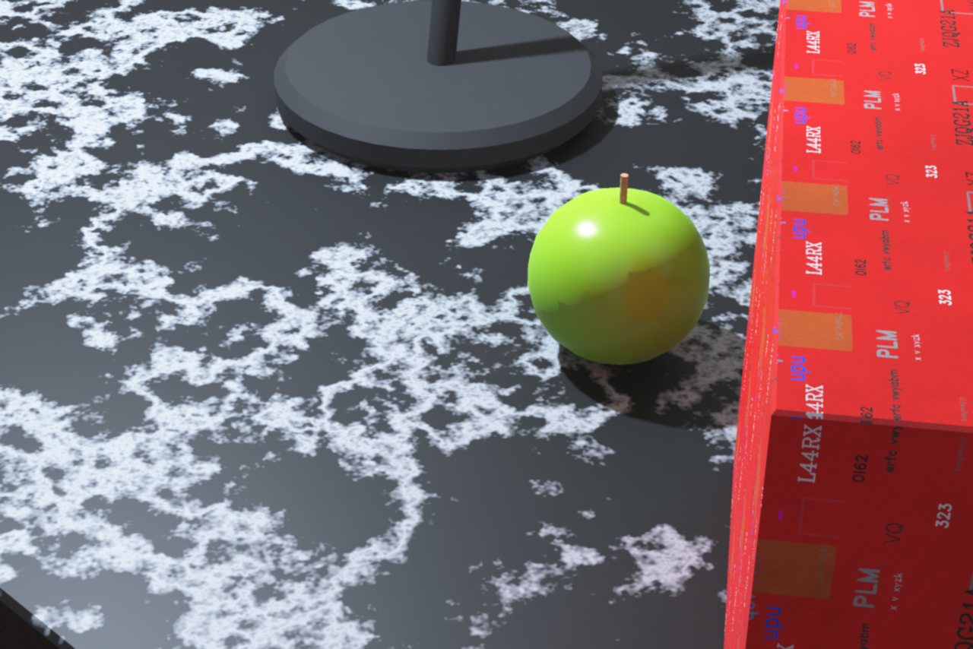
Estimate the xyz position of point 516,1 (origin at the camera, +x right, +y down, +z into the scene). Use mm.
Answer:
(14, -150, 926)

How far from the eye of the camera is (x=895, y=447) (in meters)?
0.360

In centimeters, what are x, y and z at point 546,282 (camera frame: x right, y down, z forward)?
(2.0, -1.4, 65.0)

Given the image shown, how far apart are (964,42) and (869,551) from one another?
0.171 metres

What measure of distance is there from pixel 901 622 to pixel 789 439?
48 mm

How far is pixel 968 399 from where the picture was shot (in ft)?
1.191

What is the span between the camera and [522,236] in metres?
0.744

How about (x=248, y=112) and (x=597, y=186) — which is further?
(x=248, y=112)

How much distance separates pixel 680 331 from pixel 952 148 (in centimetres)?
21.6

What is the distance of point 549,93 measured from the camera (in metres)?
0.805

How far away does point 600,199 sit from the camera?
0.655 meters

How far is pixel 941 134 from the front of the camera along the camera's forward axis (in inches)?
17.76

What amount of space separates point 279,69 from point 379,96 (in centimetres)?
5.2

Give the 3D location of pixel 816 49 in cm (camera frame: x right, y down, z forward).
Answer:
(8.1, -6.8, 48.9)

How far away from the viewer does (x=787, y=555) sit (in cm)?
37.6

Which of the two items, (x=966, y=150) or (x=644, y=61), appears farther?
(x=644, y=61)

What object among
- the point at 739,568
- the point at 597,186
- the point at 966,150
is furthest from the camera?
the point at 597,186

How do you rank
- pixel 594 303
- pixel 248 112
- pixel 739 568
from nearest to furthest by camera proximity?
pixel 739 568, pixel 594 303, pixel 248 112

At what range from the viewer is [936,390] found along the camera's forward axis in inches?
14.38

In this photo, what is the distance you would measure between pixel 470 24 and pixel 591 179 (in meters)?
0.117

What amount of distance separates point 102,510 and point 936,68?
28.2cm

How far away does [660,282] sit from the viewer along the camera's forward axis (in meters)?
0.639
